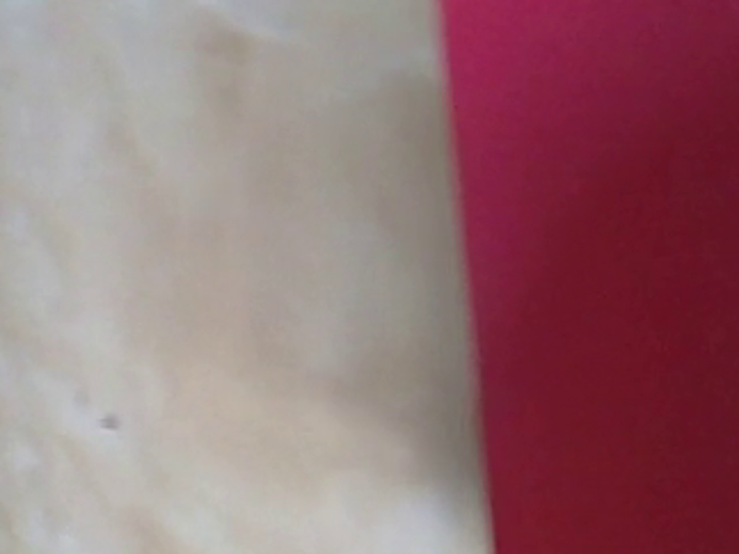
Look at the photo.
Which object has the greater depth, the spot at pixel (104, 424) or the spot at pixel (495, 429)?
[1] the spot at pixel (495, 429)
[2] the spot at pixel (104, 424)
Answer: 2
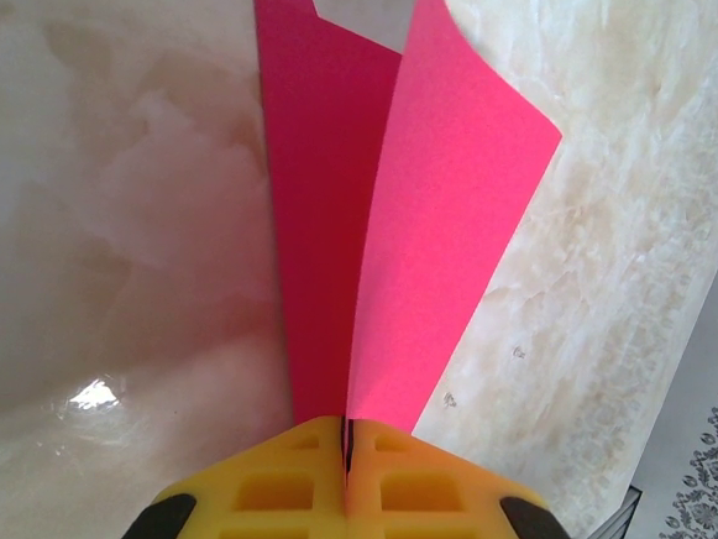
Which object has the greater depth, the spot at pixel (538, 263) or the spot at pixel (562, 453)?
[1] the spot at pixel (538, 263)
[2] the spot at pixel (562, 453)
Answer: 2
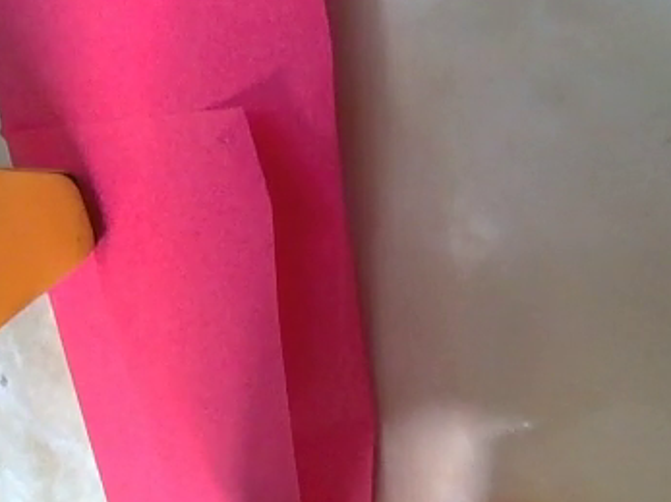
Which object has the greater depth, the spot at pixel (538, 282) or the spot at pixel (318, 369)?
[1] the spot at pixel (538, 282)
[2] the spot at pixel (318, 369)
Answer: 2
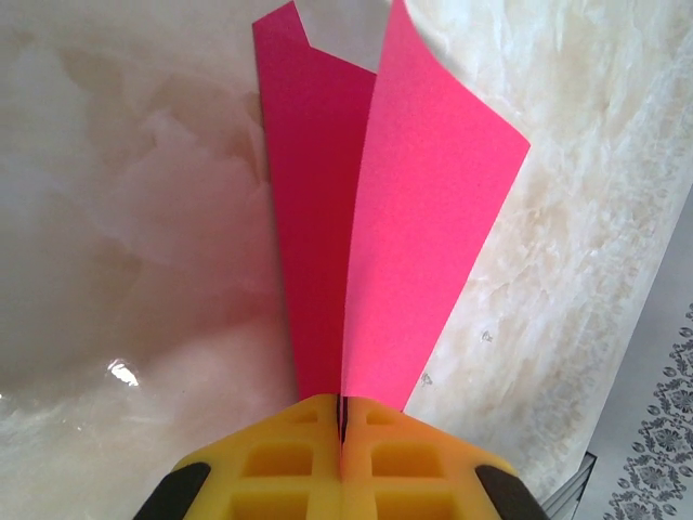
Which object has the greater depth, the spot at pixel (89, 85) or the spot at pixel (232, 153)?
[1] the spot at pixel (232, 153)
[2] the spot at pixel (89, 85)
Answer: 1
